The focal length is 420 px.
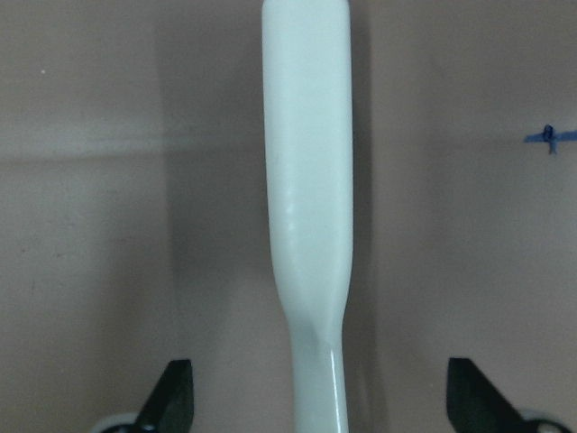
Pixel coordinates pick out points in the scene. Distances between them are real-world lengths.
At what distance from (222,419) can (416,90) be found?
0.222 m

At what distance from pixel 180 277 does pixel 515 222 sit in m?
0.199

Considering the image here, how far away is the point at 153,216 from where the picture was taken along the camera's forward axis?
236mm

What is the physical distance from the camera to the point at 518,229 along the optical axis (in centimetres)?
24.9

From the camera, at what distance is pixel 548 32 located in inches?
9.52

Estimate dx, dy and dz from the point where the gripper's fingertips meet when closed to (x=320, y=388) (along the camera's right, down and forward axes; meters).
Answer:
(0.001, 0.019, 0.027)

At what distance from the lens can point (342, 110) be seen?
183 mm

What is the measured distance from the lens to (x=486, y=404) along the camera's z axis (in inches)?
4.59

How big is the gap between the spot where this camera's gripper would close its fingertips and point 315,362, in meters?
0.028

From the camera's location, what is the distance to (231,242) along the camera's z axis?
240 millimetres

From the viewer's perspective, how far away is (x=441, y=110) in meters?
0.241

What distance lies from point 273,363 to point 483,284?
0.438 ft

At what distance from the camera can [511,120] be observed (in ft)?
0.801

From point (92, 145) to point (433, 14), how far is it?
0.205 m

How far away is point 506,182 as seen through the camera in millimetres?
247

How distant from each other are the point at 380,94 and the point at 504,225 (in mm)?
108

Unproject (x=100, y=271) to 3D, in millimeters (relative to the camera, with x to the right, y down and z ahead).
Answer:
(-108, 30, 236)

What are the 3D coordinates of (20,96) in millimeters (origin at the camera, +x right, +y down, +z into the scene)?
(-148, -66, 227)

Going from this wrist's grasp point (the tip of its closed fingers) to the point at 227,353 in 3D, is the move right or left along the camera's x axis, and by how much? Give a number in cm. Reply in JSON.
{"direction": "left", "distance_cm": 4.9}

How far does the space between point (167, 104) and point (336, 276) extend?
13.4 centimetres

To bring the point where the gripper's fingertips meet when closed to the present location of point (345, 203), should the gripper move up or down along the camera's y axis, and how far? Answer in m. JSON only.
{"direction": "up", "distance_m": 0.064}

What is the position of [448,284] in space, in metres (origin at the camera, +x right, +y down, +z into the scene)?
(0.094, 0.039, 0.249)
